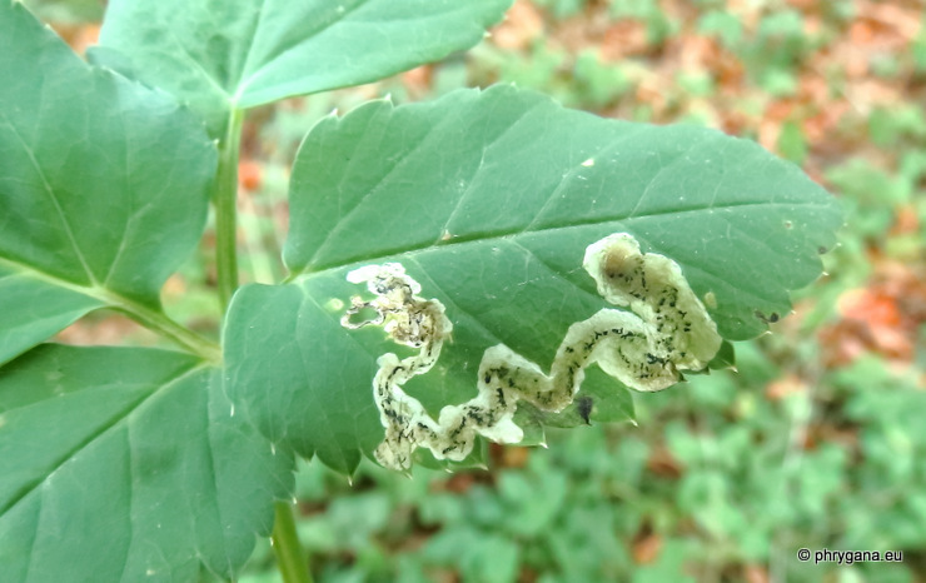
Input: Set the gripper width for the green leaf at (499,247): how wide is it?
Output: approx. 1.0 inches
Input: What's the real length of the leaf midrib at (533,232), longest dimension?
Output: approx. 2.1 inches
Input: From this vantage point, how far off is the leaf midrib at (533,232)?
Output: approx. 3.6 inches
